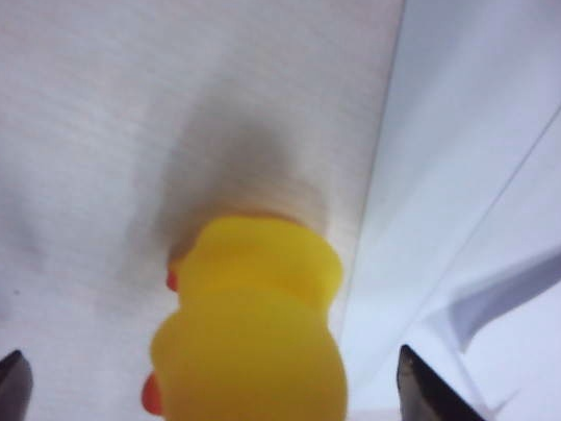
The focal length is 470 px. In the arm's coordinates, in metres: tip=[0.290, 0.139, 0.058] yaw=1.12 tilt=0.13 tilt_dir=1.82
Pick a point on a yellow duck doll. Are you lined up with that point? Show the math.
Yellow duck doll: pixel (247, 352)
Going straight down, the gripper lands at: (217, 268)
Offset right in the picture ≈ 0.005 m
Offset up in the picture ≈ 0.012 m (measured parallel to the ground, though from here the point appears below the landing spot)
Picture right, in the arm's axes = (cos(yaw), sin(yaw)) = (cos(1.12), sin(1.12)) = (0.436, 0.900)
Picture up, in the arm's axes = (-sin(yaw), cos(yaw)) = (-0.900, 0.436)
Move = offset right × picture right + offset up × picture up = 0.005 × (0.436, 0.900) + 0.012 × (-0.900, 0.436) = (-0.009, 0.010) m
Target = tip + move = (0.290, 0.139) + (-0.009, 0.010) = (0.281, 0.149) m
Distance to move = √((-0.009)² + 0.010²) = 0.013 m
Lined up (within 0.02 m)? 0.013 < 0.02, so yes
